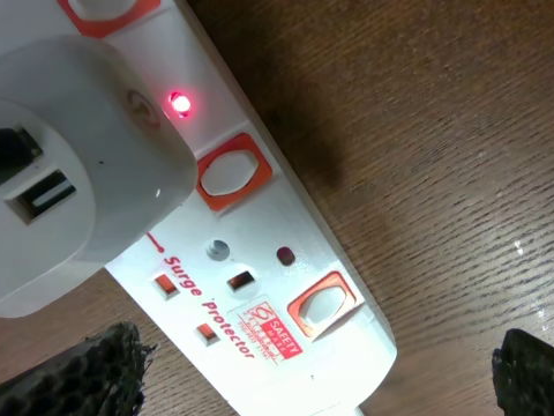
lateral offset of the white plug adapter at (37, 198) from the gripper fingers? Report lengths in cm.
To be in line with the white plug adapter at (37, 198), the fingertips should slide 5.8 centimeters left.
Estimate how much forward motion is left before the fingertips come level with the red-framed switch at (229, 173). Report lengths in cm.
The approach depth from the fingertips to the red-framed switch at (229, 173) is about 3.3 centimeters.
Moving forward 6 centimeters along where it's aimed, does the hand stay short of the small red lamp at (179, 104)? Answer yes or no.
no
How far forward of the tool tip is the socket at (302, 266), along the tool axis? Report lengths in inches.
In the gripper's forward direction, the gap from the tips to the socket at (302, 266) measures 1.2 inches.
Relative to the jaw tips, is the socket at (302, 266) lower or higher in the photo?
The socket at (302, 266) is higher in the photo.
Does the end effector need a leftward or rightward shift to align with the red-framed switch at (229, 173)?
Relative to my fingers, the red-framed switch at (229, 173) is on my left.
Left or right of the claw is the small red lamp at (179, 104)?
To grasp the small red lamp at (179, 104), the jaws have to slide left.
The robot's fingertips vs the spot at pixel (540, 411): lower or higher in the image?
In the image, the robot's fingertips appear higher than the spot at pixel (540, 411).
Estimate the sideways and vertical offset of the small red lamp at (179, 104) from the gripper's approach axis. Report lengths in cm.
The in-plane displacement from the gripper axis to the small red lamp at (179, 104) amounts to 4.0 centimeters left and 5.4 centimeters up.
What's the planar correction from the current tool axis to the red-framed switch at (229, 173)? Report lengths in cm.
In the tool frame, pointing the fingers straight at the red-framed switch at (229, 173) calls for a shift of 2.8 centimeters left and 3.4 centimeters up.
